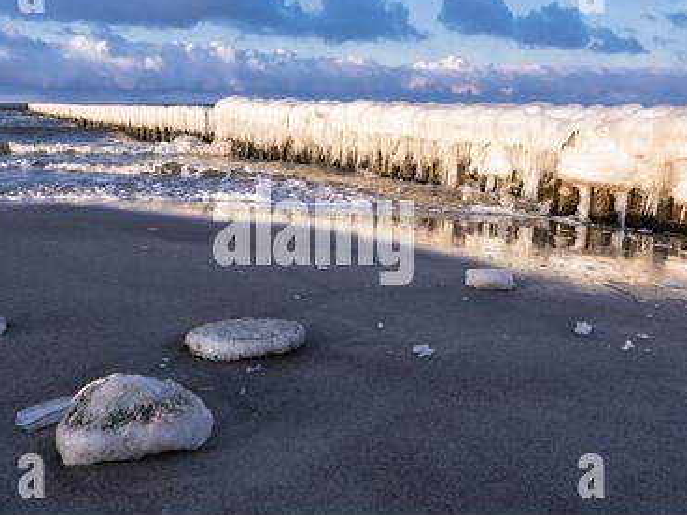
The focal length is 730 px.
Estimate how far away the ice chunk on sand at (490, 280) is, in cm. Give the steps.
Endpoints: (464, 279), (515, 279)
Actual size: about 37.4 cm
Size in pixels = 515 - 464 = 51 px
Distance = focal length * actual size / size in pixels = 730 * 37.4 / 51 = 535.3 cm
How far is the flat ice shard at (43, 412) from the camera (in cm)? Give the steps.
Endpoints: (14, 423), (70, 404)
Actual size: about 23.5 cm
Size in pixels = sqrt((70 - 14)^2 + (423 - 404)^2) = 59 px
Distance = focal length * actual size / size in pixels = 730 * 23.5 / 59 = 290.8 cm
